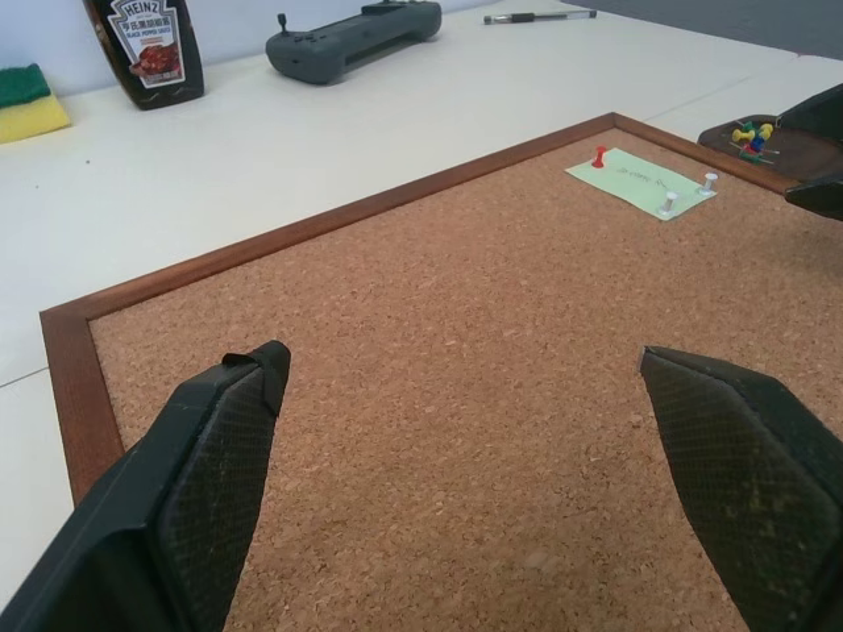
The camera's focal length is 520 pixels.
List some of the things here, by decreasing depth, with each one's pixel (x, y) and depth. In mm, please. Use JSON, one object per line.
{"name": "gray handheld controller", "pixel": [320, 55], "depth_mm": 486}
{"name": "sauce bottle", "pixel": [150, 46], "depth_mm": 477}
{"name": "yellow green sponge", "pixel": [28, 105], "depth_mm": 476}
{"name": "green paper note", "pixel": [639, 182], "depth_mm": 316}
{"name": "cork board", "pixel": [466, 439], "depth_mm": 179}

